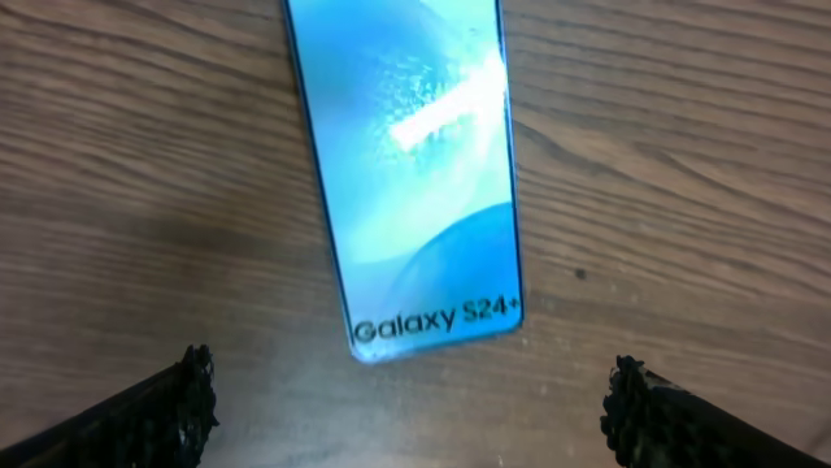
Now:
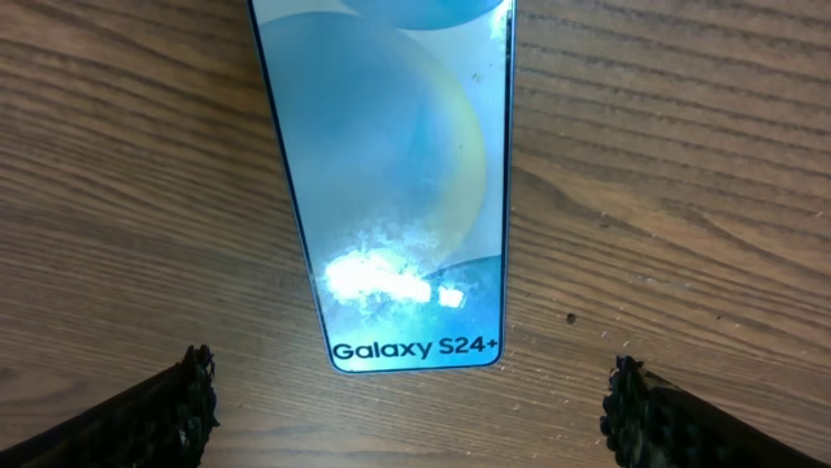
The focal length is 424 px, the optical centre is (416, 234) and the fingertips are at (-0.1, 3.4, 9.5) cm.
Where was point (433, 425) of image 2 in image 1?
[460, 428]
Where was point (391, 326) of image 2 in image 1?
[413, 295]
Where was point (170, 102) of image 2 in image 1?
[196, 73]
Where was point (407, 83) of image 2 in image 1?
[413, 39]
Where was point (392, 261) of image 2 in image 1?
[409, 218]
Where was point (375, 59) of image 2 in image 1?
[388, 18]
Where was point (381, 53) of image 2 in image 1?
[392, 13]
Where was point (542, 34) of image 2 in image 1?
[519, 2]
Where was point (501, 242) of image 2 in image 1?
[510, 187]
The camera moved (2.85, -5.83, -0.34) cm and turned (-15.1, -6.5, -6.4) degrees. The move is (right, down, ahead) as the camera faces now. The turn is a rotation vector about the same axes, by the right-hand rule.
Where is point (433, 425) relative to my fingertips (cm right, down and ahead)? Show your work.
Match in image 1: (460, 428)
Lens distortion: small
Corrected for the turn = (460, 428) rotated by (15.1, 6.5, 6.4) degrees = (489, 313)
Disparity in y = 313 − 425 = -112 px
Pixels from centre = 313 − 234 = 79 px
Depth = (focal length × move down − pixels from centre × move ahead) / disparity = (424 × (-5.83) − 79 × (-0.34)) / (-112) = (-2471.92 − (-26.86)) / (-112) = -2445.06 / (-112) = 21.8 cm
Right of the camera = (x − centre x) × depth / focal length = (433 − 416) × 21.8 / 424 = 0.9 cm
Down from the camera = (y − centre y) × depth / focal length = (425 − 234) × 21.8 / 424 = 9.8 cm
From the fingertips = (right, down, depth) − fingertips = (0.9, 9.8, 21.8) − (-0.1, 3.4, 9.5) = (1.0, 6.4, 12.3) cm
Between the fingers? no
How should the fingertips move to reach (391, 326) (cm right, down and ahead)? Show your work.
Match in image 1: (413, 295)
Lens distortion: small
Corrected for the turn = (413, 295) rotated by (15.1, 6.5, 6.4) degrees = (461, 185)
Disparity in y = 185 − 326 = -141 px
Pixels from centre = 185 − 234 = -49 px
Depth = (focal length × move down − pixels from centre × move ahead) / disparity = (424 × (-5.83) − (-49) × (-0.34)) / (-141) = (-2471.92 − 16.66) / (-141) = -2488.58 / (-141) = 17.6 cm
Right of the camera = (x − centre x) × depth / focal length = (391 − 416) × 17.6 / 424 = -1.0 cm
Down from the camera = (y − centre y) × depth / focal length = (326 − 234) × 17.6 / 424 = 3.8 cm
From the fingertips = (right, down, depth) − fingertips = (-1.0, 3.8, 17.6) − (-0.1, 3.4, 9.5) = (-0.9, 0.4, 8.1) cm
Between the fingers? no
